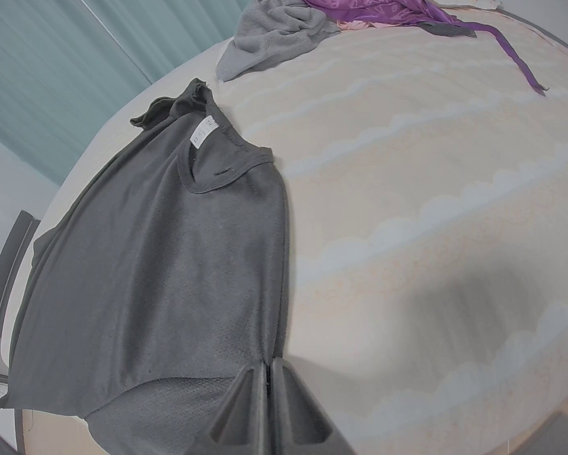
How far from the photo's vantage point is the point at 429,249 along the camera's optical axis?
9.2 cm

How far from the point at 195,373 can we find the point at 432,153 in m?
0.195

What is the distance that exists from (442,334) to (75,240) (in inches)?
16.58

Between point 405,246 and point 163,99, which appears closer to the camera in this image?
point 405,246

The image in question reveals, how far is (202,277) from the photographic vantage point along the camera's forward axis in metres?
0.120

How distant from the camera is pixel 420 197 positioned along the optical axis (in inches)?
4.24

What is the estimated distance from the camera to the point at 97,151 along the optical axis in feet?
1.821

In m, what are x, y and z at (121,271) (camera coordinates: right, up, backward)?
(-0.147, -0.036, -0.154)

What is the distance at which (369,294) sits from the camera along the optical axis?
3.58 inches

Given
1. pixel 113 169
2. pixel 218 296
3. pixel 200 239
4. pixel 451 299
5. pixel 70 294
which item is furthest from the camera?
pixel 113 169

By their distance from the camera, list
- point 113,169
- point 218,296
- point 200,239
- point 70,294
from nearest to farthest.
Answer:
1. point 218,296
2. point 200,239
3. point 70,294
4. point 113,169

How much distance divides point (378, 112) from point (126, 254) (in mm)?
251

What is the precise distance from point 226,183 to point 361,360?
0.459ft

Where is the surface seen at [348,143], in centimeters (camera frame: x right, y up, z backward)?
(4.7, 6.1, -14.7)

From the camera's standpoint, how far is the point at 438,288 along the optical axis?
0.082m

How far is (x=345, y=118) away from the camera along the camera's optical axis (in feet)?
0.539

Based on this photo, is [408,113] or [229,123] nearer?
[408,113]

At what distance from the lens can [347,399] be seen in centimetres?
7.0

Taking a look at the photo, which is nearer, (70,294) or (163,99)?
(70,294)

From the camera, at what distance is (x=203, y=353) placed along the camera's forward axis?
0.093m

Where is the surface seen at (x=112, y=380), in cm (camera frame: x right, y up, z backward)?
(-12.7, -11.2, -9.9)

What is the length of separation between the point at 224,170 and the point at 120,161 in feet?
0.843

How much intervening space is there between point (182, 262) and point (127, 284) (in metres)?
0.066
